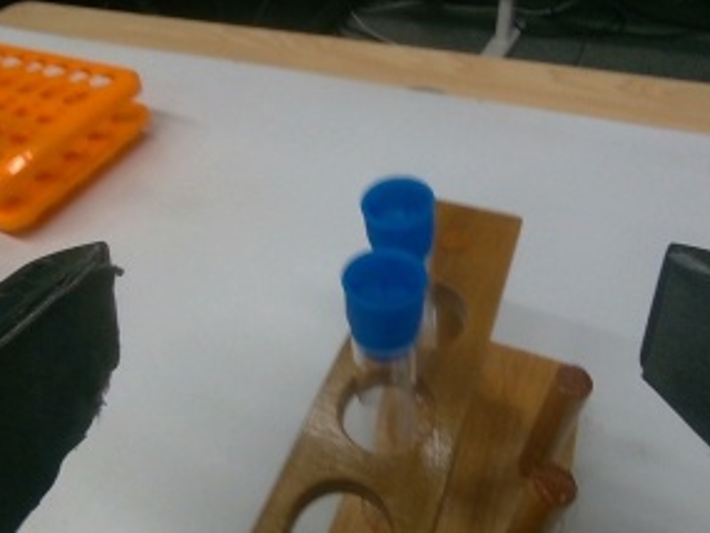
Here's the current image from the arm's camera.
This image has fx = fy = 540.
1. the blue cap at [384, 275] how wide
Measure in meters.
0.014 meters
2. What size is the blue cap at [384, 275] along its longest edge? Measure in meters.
0.022 meters
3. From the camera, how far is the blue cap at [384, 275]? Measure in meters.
0.105 meters
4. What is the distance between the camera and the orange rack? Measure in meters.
0.321 meters
